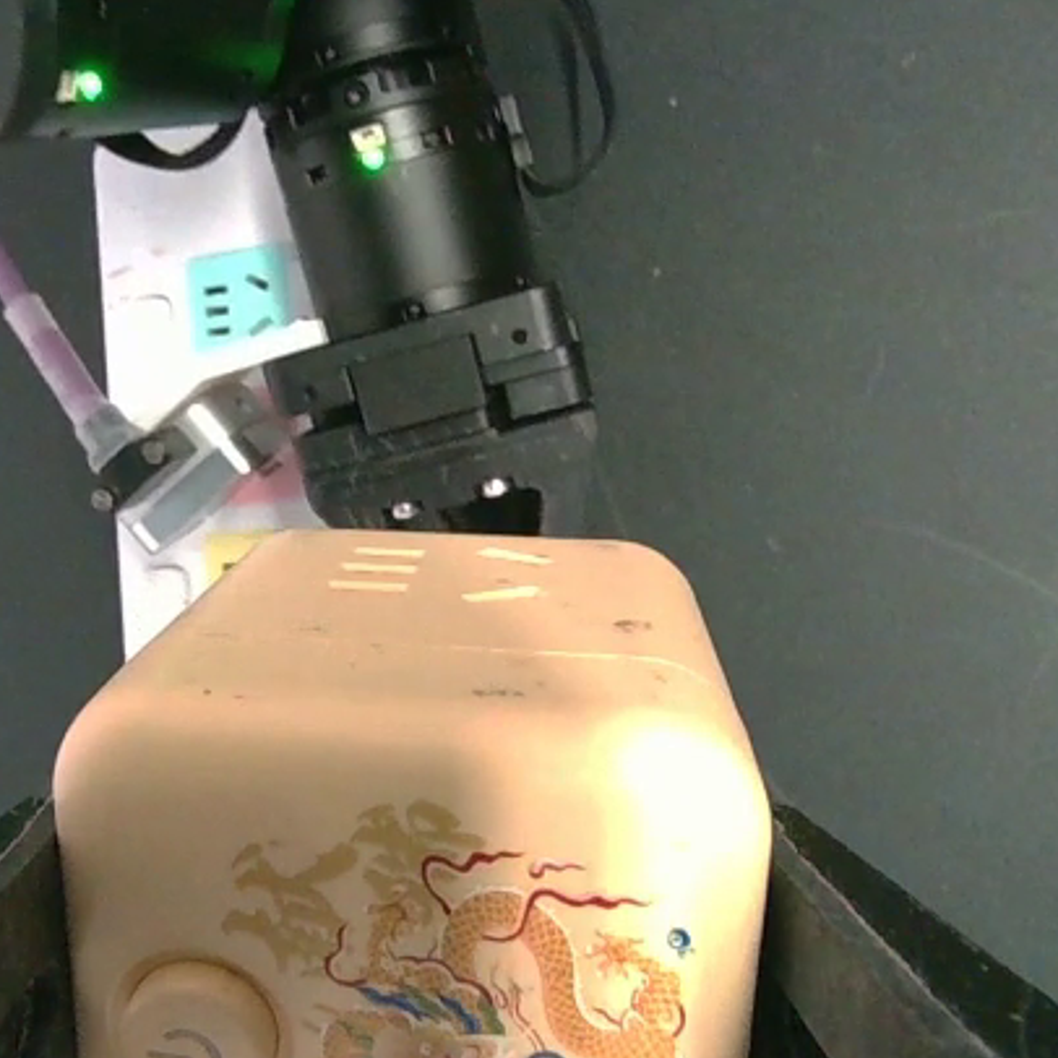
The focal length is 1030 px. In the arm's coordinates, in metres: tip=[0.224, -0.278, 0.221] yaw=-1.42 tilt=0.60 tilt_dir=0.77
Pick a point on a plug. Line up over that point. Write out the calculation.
Plug: pixel (186, 478)
Where the gripper would land: (407, 858)
Gap right in the picture ≈ -0.113 m
Gap up in the picture ≈ 0.044 m
Picture right, in the arm's axes = (cos(yaw), sin(yaw)) = (cos(-1.42), sin(-1.42)) = (0.150, -0.989)
Picture up, in the arm's axes = (-sin(yaw), cos(yaw)) = (0.989, 0.150)
Move = gap right * picture right + gap up * picture up = -0.113 * (0.150, -0.989) + 0.044 * (0.989, 0.150) = (0.027, 0.118) m
Goal = tip + move = (0.224, -0.278) + (0.027, 0.118) = (0.251, -0.160) m
Distance to move = sqrt(0.027^2 + 0.118^2) = 0.121 m
Lined up already (within 0.02 m)? 0.121 >= 0.02, so no
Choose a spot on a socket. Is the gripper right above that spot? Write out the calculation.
Socket: pixel (173, 267)
Where the gripper would land: (407, 858)
Gap right in the picture ≈ -0.151 m
Gap up in the picture ≈ 0.113 m
Picture right, in the arm's axes = (cos(yaw), sin(yaw)) = (cos(-1.42), sin(-1.42)) = (0.150, -0.989)
Picture up, in the arm's axes = (-sin(yaw), cos(yaw)) = (0.989, 0.150)
Move = gap right * picture right + gap up * picture up = -0.151 * (0.150, -0.989) + 0.113 * (0.989, 0.150) = (0.089, 0.166) m
Goal = tip + move = (0.224, -0.278) + (0.089, 0.166) = (0.313, -0.112) m
Distance to move = sqrt(0.089^2 + 0.166^2) = 0.188 m
Lined up (within 0.02 m)? 0.188 >= 0.02, so no
